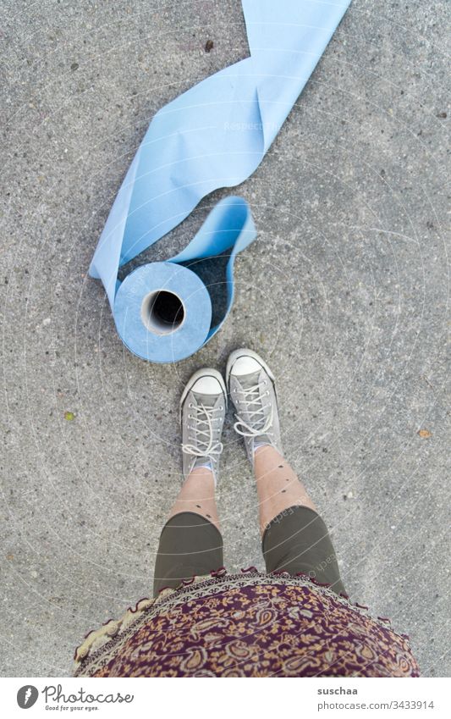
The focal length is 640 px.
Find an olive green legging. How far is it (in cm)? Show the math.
Pixel: (278, 549)
Endpoints: (158, 550), (332, 547)
Apparent span = sqrt((332 - 158)^2 + (550 - 547)^2) = 174 px
True span: about 31.1 cm
Depth = focal length * true span / apparent span = 640 * 31.1 / 174 = 114.4 cm
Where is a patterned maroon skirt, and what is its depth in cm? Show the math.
Pixel: (247, 634)
Endpoints: (85, 639), (402, 634)
Apparent span = sqrt((402 - 85)^2 + (639 - 634)^2) = 317 px
True span: about 47.3 cm
Depth = focal length * true span / apparent span = 640 * 47.3 / 317 = 95.5 cm
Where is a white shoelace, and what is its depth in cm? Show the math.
Pixel: (206, 433)
Endpoints: (203, 405), (204, 456)
Apparent span = sqrt((204 - 203)^2 + (456 - 405)^2) = 51 px
True span: about 10.3 cm
Depth = focal length * true span / apparent span = 640 * 10.3 / 51 = 129.3 cm
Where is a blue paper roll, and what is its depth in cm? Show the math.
Pixel: (179, 292)
Endpoints: (134, 353), (247, 204)
Apparent span = sqrt((247 - 134)^2 + (353 - 204)^2) = 187 px
True span: about 32.3 cm
Depth = focal length * true span / apparent span = 640 * 32.3 / 187 = 110.5 cm
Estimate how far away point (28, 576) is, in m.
1.362
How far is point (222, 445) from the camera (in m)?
1.328
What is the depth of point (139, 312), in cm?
109.7
